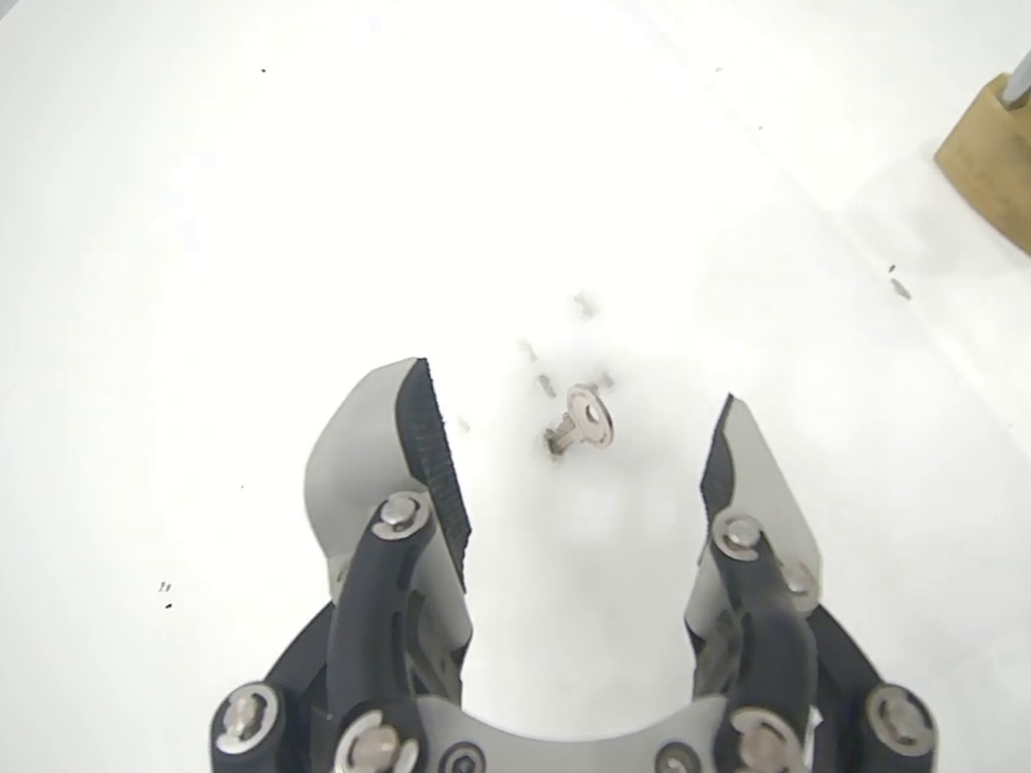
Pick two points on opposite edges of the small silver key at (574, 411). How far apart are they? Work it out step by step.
Real size ≈ 1.8 cm
Endpoints: (569, 389), (581, 443)
Apparent size = √((581 - 569)² + (443 - 389)²) = 55 px
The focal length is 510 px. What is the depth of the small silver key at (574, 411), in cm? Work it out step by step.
Distance = focal length · real size / apparent size = 510 · 1.8 / 55 = 16.7 cm
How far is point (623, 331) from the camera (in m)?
0.168
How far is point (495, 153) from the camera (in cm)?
18.7
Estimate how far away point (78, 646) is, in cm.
20.4
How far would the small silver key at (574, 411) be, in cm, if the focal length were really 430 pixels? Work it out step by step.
Distance = focal length · real size / apparent size = 430 · 1.8 / 55 = 14.1 cm
